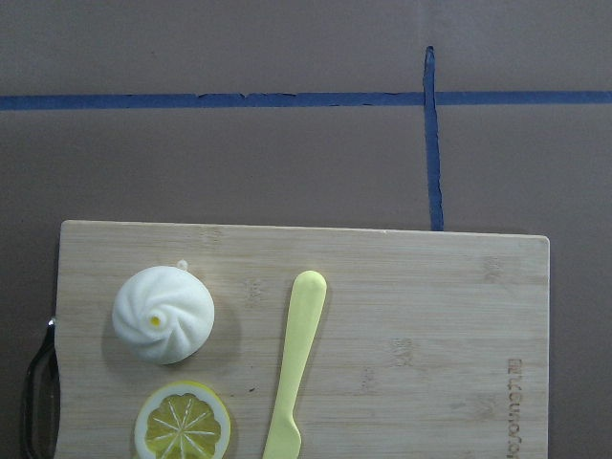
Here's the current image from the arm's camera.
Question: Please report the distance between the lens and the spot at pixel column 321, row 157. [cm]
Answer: 31.7 cm.

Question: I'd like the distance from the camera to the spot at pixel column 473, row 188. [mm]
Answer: 326 mm.

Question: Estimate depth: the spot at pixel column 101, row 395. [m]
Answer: 0.282 m.

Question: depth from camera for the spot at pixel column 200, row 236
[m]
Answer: 0.294 m.

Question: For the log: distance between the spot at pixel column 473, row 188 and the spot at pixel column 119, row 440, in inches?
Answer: 11.6 in.

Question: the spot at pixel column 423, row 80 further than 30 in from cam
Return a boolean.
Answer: False

